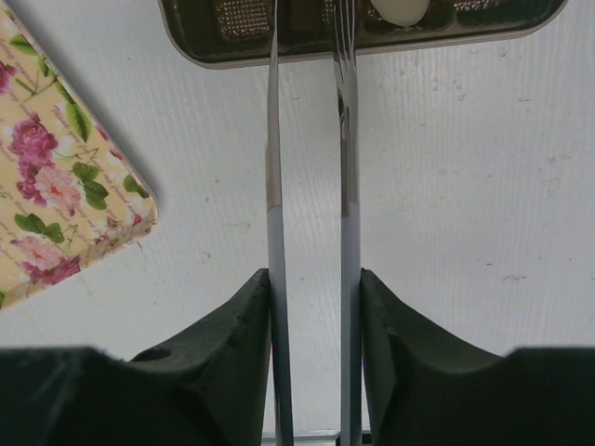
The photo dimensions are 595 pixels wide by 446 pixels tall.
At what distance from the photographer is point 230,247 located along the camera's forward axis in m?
0.310

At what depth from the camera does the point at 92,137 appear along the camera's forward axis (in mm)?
279

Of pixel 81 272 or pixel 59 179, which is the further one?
pixel 81 272

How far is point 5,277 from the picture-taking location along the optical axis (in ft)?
1.126

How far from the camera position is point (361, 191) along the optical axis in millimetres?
278

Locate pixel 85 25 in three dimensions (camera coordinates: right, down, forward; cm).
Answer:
(-12.7, -11.9, 24.8)

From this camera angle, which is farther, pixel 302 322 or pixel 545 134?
pixel 302 322

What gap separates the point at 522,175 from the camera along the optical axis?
0.851 feet

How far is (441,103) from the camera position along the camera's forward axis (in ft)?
0.805

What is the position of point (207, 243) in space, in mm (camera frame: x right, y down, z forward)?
(-68, 16, 311)

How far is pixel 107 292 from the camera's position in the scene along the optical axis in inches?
13.51

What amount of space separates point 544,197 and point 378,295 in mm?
217

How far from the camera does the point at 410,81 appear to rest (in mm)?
242

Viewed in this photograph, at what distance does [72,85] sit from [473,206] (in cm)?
27.8

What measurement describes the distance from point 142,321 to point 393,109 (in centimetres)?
27.1

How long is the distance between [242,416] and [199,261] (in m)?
0.255

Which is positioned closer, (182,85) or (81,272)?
(182,85)

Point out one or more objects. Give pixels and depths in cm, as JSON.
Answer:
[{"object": "floral tray", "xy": [19, 186], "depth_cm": 29.9}, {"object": "box", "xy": [311, 37], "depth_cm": 19.7}]
